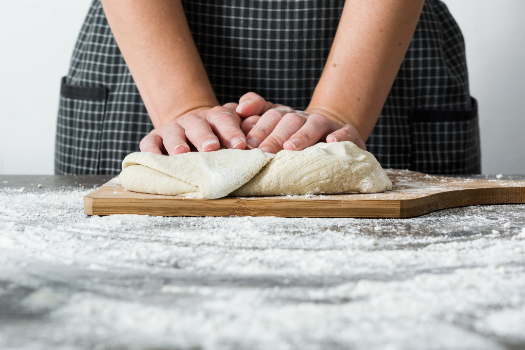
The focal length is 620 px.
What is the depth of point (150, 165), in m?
0.56
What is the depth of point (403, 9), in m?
0.70
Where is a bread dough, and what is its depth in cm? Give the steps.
Position in the image: (256, 173)
Edge pixels: (119, 177), (382, 171)
Span in the image = √((382 - 119)² + (177 - 171)²) = 263 px
Actual span ≈ 24.0 cm
Distance from the camera = focal length × actual span / span in the image = 620 × 24.0 / 263 = 56.6 cm
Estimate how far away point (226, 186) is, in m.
0.54
